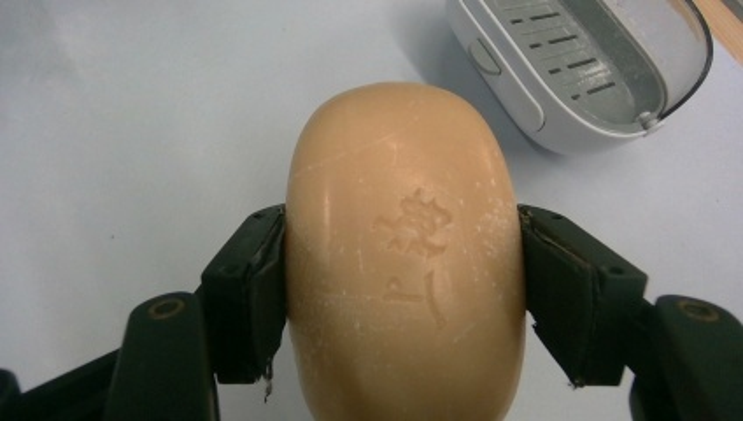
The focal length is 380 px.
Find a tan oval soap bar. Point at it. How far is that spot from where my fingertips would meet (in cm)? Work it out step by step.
Where the fingertips would meet: at (400, 239), depth ≈ 11.2 cm
Tan oval soap bar: at (405, 278), depth ≈ 7.3 cm
Forward = object depth - fingertip depth = 7.3 - 11.2 = -3.9 cm
Right of the fingertips ≈ -0.2 cm
Down from the fingertips ≈ 0.5 cm
Total distance = √(forward² + right² + down²) = √((-3.9)² + (-0.2)² + 0.5²) = 3.9 cm
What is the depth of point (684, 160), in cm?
21.8
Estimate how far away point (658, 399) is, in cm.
6.0
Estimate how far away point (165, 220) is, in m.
0.182
